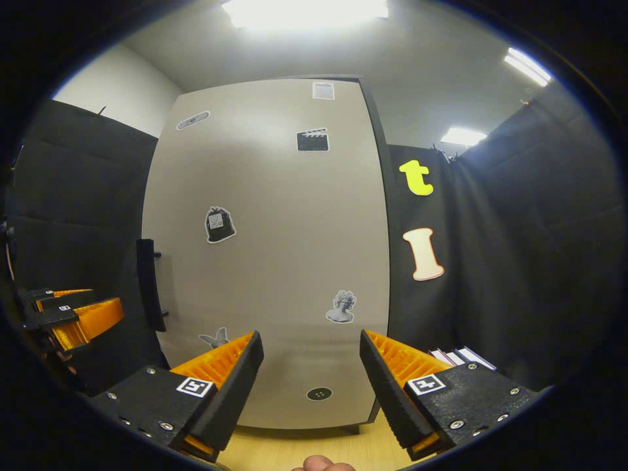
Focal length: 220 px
- Which is closer to the camera if you compare the books at (x=459, y=356) and point (x=481, y=250)?
= books at (x=459, y=356)
- Camera distance of point (x=433, y=320)? Give it in metres. Digits only.
= 0.774
- Give me the range from the camera to point (x=441, y=237). Give it in metres. Digits only.
= 0.922
- camera to point (x=413, y=213) distance pls
Give it in metres. Digits only.
= 1.015
- Tell me how far into the scene point (x=476, y=158) sits, measured from the camera. Give it in metres. Digits only.
= 0.850
- What's the camera depth reading for point (x=450, y=297)? Give it in metres. Digits only.
= 0.791
